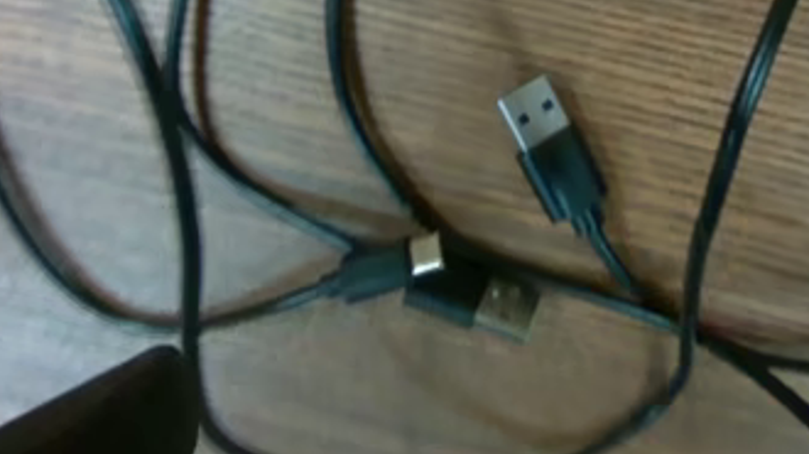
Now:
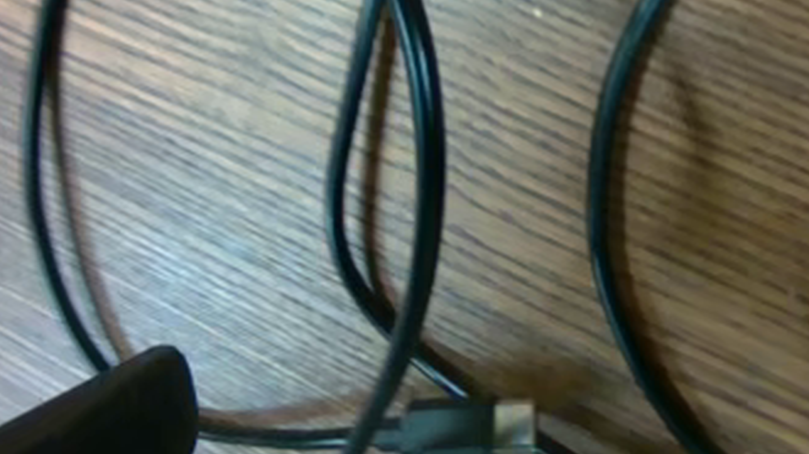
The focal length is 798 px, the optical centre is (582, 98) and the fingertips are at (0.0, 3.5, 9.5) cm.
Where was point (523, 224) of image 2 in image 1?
[295, 100]
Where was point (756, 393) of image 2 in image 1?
[479, 185]
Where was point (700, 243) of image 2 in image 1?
[420, 86]
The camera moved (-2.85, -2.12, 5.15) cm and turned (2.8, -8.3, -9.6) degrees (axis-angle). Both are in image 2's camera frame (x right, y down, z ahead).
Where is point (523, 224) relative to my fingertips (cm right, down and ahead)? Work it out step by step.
Match in image 1: (295, 100)
Lens distortion: small
With the camera's turn undone = (295, 100) rotated by (-2.8, 8.3, 9.6) degrees = (420, 101)
Disparity in y = 101 − 224 = -123 px
Pixels from centre = 101 − 98 = 3 px
Depth = (focal length × move down − pixels from centre × move ahead) / disparity = (798 × (-2.12) − 3 × 5.15) / (-123) = (-1691.76 − 15.45) / (-123) = -1707.21 / (-123) = 13.9 cm
Right of the camera = (x − centre x) × depth / focal length = (523 − 582) × 13.9 / 798 = -1.0 cm
Down from the camera = (y − centre y) × depth / focal length = (224 − 98) × 13.9 / 798 = 2.2 cm
Offset = (right, down, depth) − fingertips = (-1.0, 2.2, 13.9) − (0.0, 3.5, 9.5) = (-1.0, -1.3, 4.4) cm
Between the fingers? no
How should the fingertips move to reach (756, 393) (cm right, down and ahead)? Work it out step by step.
Match in image 1: (479, 185)
Lens distortion: small
With the camera's turn undone = (479, 185) rotated by (-2.8, 8.3, 9.6) degrees = (578, 215)
Disparity in x = 578 − 756 = -178 px
Pixels from centre = 578 − 582 = -4 px
Depth = (focal length × move right − pixels from centre × move ahead) / disparity = (798 × (-2.85) − (-4) × 5.15) / (-178) = (-2274.3 − (-20.6)) / (-178) = -2253.7 / (-178) = 12.7 cm
Right of the camera = (x − centre x) × depth / focal length = (756 − 582) × 12.7 / 798 = 2.8 cm
Down from the camera = (y − centre y) × depth / focal length = (393 − 98) × 12.7 / 798 = 4.7 cm
Offset = (right, down, depth) − fingertips = (2.8, 4.7, 12.7) − (0.0, 3.5, 9.5) = (2.8, 1.2, 3.2) cm
Between the fingers? no
